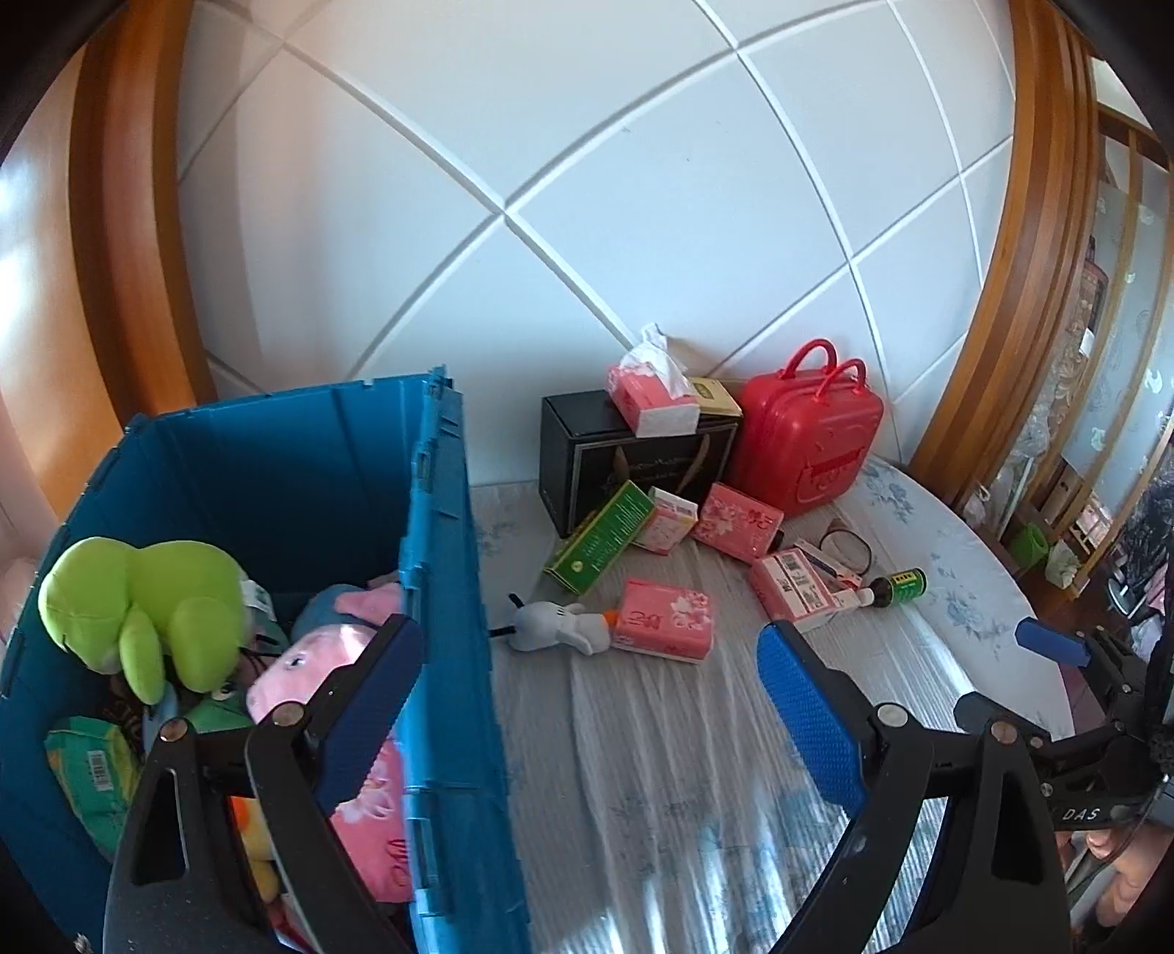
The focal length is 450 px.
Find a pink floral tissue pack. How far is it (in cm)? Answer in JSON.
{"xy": [662, 621], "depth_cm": 53.0}
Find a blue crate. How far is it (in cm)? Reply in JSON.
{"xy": [312, 485], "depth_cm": 45.2}
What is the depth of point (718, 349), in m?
0.706
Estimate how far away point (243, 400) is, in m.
0.380
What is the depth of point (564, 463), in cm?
59.7
